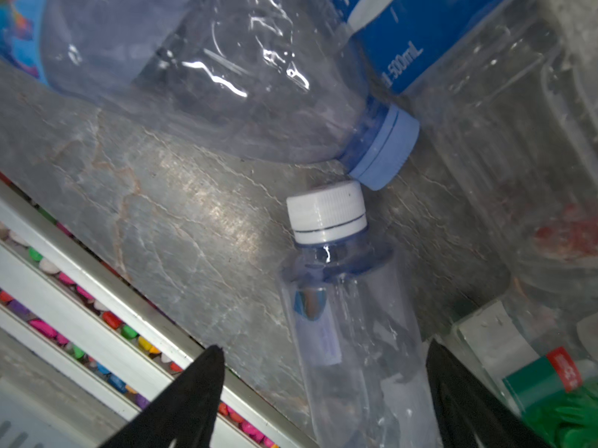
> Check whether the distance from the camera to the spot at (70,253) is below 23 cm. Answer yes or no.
yes
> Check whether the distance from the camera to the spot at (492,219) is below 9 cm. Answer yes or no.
no
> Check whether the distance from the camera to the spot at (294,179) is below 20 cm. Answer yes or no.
yes
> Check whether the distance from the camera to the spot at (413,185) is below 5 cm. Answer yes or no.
no
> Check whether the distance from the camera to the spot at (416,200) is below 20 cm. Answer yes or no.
yes
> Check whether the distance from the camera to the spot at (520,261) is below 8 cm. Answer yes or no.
no
